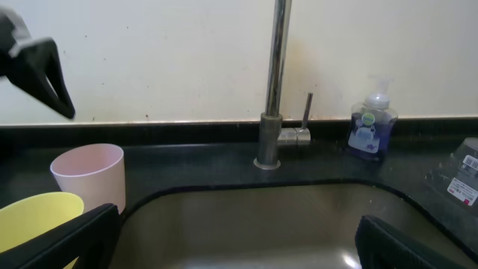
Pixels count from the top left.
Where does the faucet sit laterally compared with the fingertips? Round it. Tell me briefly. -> Roughly 6 centimeters to the right for the faucet.
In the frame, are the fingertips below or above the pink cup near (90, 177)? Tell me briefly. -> In the frame, the fingertips are below the pink cup near (90, 177).
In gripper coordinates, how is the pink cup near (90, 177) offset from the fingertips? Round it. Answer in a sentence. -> The TCP reaches the pink cup near (90, 177) after a tool-frame translation of 17 centimeters to the left, 9 centimeters down and 14 centimeters forward.
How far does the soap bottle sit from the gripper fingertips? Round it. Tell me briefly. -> approx 44 centimeters
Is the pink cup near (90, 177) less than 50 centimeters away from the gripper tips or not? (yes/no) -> Yes.
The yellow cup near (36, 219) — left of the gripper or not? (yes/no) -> Yes.
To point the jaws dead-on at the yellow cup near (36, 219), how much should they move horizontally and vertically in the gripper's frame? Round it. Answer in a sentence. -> The gripper should go 20 centimeters to the left and 11 centimeters down.
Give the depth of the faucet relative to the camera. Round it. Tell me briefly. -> Maybe 39 centimeters.
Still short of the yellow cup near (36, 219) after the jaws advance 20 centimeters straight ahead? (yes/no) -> No.
